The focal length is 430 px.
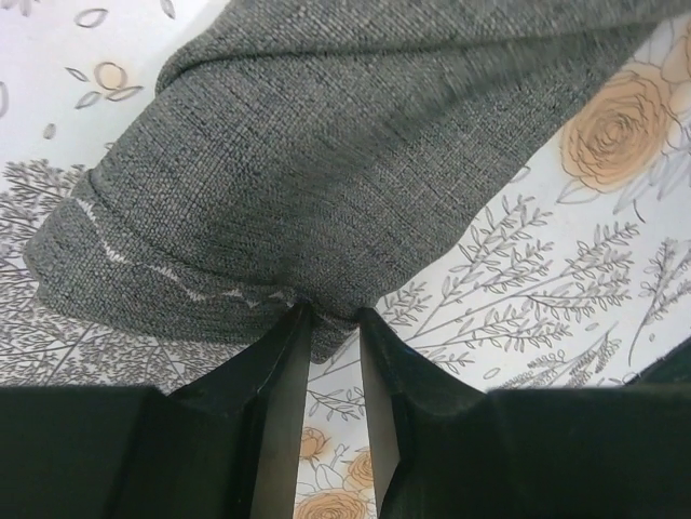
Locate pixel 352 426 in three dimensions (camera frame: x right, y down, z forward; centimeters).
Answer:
(0.7, 7.4, 19.1)

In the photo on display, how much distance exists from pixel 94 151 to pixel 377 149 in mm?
85

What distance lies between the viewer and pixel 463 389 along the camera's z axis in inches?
3.07

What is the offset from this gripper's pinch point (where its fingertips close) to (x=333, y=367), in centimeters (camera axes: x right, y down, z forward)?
(0.0, 2.4, 2.4)

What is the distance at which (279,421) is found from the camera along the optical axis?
7.5 centimetres

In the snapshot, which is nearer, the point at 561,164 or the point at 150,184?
the point at 150,184

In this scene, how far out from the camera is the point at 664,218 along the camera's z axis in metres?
0.161

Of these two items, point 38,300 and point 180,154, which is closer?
point 180,154

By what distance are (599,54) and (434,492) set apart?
14.3cm

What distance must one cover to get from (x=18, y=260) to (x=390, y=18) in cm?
13.5

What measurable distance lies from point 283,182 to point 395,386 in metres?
0.073

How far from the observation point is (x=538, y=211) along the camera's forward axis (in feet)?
0.500

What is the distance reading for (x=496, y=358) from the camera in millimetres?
183

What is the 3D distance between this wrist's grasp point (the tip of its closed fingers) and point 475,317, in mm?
62

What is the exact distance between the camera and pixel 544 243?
0.522ft

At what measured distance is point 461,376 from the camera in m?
0.185

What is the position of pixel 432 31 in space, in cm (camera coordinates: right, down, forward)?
(2.5, -6.1, 11.2)

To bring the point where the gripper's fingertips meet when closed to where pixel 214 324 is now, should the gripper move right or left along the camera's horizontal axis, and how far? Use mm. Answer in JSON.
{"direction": "left", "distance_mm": 43}

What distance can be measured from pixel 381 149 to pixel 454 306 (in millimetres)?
70

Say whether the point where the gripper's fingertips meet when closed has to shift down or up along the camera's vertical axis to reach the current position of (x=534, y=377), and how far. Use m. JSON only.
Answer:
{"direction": "down", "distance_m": 0.034}

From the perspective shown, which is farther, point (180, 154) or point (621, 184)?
point (621, 184)

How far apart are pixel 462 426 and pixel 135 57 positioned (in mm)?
123

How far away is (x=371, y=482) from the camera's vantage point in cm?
8.7

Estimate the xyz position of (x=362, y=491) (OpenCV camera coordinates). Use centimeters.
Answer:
(1.3, 11.6, 21.4)

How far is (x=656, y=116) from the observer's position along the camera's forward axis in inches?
5.57
